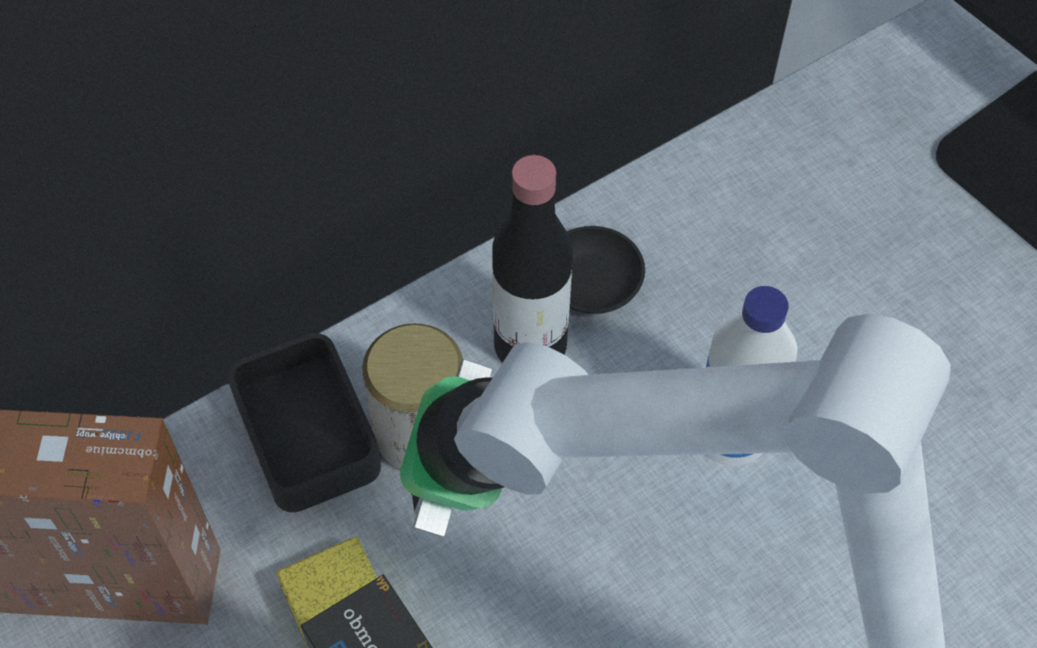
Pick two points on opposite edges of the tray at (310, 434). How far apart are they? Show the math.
Actual span ~ 13.2 cm
Opposite edges: (275, 346), (336, 496)
Apparent span = sqrt((336 - 275)**2 + (496 - 346)**2) = 162 px
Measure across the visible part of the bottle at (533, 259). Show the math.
Actual span ~ 5.8 cm
Opposite edges: (492, 259), (572, 259)
Apparent span = 572 - 492 = 80 px
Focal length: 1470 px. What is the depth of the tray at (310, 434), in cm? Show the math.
Distance from the camera = focal length * actual span / apparent span = 1470 * 13.2 / 162 = 119.8 cm
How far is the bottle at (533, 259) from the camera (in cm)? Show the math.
Distance from the camera = focal length * actual span / apparent span = 1470 * 5.8 / 80 = 106.6 cm
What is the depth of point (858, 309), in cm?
121.9
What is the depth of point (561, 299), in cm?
110.5
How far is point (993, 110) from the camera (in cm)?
131.6
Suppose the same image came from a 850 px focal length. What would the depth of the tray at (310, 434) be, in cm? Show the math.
Distance from the camera = focal length * actual span / apparent span = 850 * 13.2 / 162 = 69.3 cm
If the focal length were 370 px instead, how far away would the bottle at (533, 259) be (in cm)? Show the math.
Distance from the camera = focal length * actual span / apparent span = 370 * 5.8 / 80 = 26.8 cm
